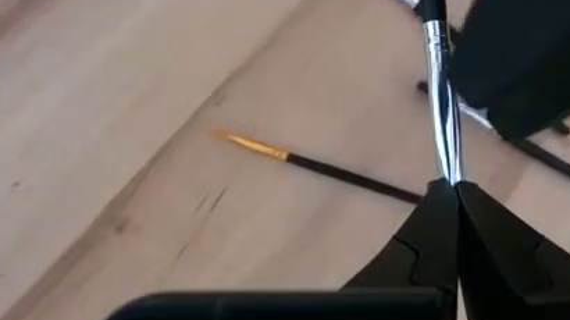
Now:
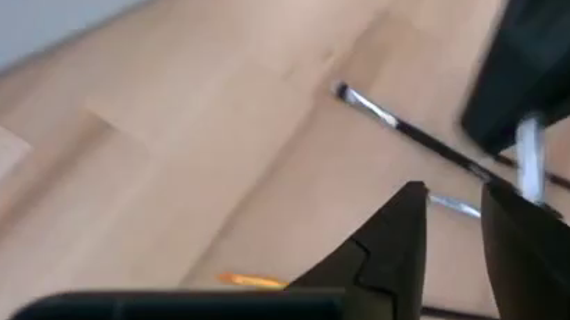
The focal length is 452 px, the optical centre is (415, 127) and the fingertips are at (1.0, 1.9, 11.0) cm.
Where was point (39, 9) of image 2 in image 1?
out of view
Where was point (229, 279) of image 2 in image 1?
[223, 136]
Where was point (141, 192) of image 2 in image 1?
[124, 41]
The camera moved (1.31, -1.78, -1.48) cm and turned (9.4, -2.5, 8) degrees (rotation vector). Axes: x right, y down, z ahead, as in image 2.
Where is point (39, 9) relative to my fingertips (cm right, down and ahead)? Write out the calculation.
Match in image 1: out of view, so can't triangulate
Estimated depth ≈ 19.9 cm
Right of the camera ≈ -16.8 cm
Down from the camera ≈ -5.3 cm
From the fingertips = (right, down, depth) − fingertips = (-16.8, -5.3, 19.9) − (1.0, 1.9, 11.0) = (-17.8, -7.2, 8.9) cm
Would closing now pinch that exact spot? no
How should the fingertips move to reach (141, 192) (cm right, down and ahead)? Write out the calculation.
Match in image 1: (124, 41)
Lens distortion: small
Without the rotation = (124, 41) rotated by (-9.4, 2.5, -8) degrees = (150, 155)
Shift in y = 155 − 192 = -37 px
Pixels from centre = 155 − 127 = 28 px
Depth = (focal length × move down − pixels from centre × move ahead) ÷ shift = (452 × (-1.78) − 28 × (-1.48)) ÷ (-37) = (-804.56 − (-41.44)) ÷ (-37) = -763.12 ÷ (-37) = 20.6 cm
Right of the camera = (x − centre x) × depth ÷ focal length = (141 − 415) × 20.6 ÷ 452 = -12.5 cm
Down from the camera = (y − centre y) × depth ÷ focal length = (192 − 127) × 20.6 ÷ 452 = 3.0 cm
From the fingertips = (right, down, depth) − fingertips = (-12.5, 3.0, 20.6) − (1.0, 1.9, 11.0) = (-13.5, 1.1, 9.6) cm
Would closing now pinch that exact spot? no
